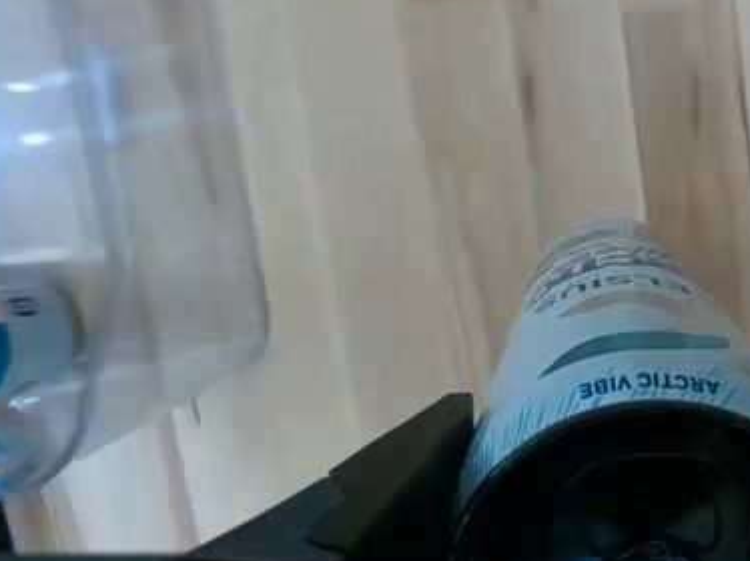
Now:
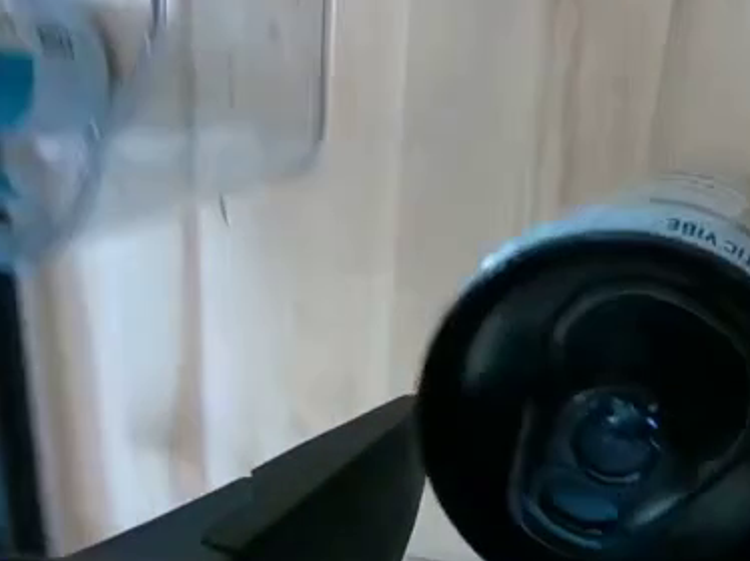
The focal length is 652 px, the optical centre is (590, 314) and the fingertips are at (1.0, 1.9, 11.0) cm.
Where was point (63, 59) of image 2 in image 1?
[31, 320]
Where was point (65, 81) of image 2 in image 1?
[36, 338]
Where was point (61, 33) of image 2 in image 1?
[26, 299]
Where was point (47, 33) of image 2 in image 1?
[14, 302]
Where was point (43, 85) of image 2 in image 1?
[18, 347]
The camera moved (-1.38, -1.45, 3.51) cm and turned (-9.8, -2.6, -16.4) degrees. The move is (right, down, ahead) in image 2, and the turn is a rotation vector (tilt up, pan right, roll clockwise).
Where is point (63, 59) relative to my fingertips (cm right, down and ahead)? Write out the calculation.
In image 1: (31, 320)
Lens distortion: small
Corrected for the turn = (31, 320) rotated by (9.8, 2.6, 16.4) degrees = (99, 56)
Disparity in x = 99 − 63 = 36 px
Pixels from centre = 99 − 590 = -491 px
Depth = (focal length × move right − pixels from centre × move ahead) ÷ disparity = (652 × (-1.38) − (-491) × 3.51) ÷ 36 = (-899.76 − (-1723.41)) ÷ 36 = 823.65 ÷ 36 = 22.9 cm
Right of the camera ≈ -18.8 cm
Down from the camera ≈ -9.1 cm
Offset = (right, down, depth) − fingertips = (-18.8, -9.1, 22.9) − (1.0, 1.9, 11.0) = (-19.8, -11.0, 11.9) cm
Between the fingers? no
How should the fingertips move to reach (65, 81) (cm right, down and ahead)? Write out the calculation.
In image 1: (36, 338)
Lens distortion: small
Corrected for the turn = (36, 338) rotated by (9.8, 2.6, 16.4) degrees = (101, 76)
Disparity in x = 101 − 65 = 36 px
Pixels from centre = 101 − 590 = -489 px
Depth = (focal length × move right − pixels from centre × move ahead) ÷ disparity = (652 × (-1.38) − (-489) × 3.51) ÷ 36 = (-899.76 − (-1716.39)) ÷ 36 = 816.63 ÷ 36 = 22.7 cm
Right of the camera ≈ -18.5 cm
Down from the camera ≈ -8.3 cm
Offset = (right, down, depth) − fingertips = (-18.5, -8.3, 22.7) − (1.0, 1.9, 11.0) = (-19.5, -10.2, 11.7) cm
Between the fingers? no
